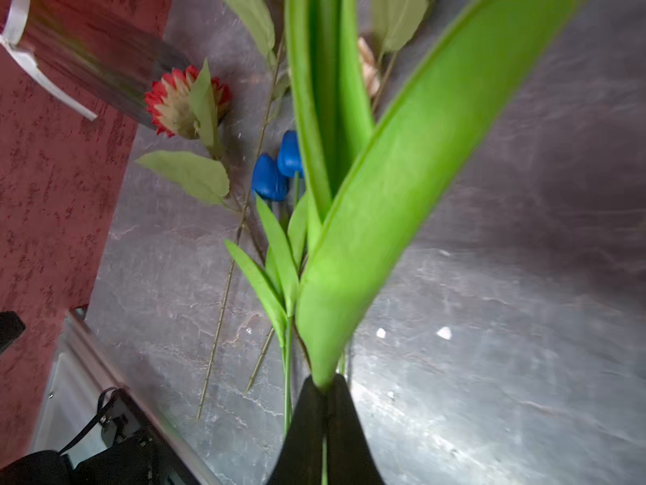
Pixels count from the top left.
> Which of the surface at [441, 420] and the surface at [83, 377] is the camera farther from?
the surface at [83, 377]
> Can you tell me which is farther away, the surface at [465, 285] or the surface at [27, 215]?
the surface at [27, 215]
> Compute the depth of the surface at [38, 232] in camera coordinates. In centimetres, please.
42.8 centimetres
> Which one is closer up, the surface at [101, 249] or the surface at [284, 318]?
the surface at [284, 318]
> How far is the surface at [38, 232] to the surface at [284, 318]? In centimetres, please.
45.8 centimetres
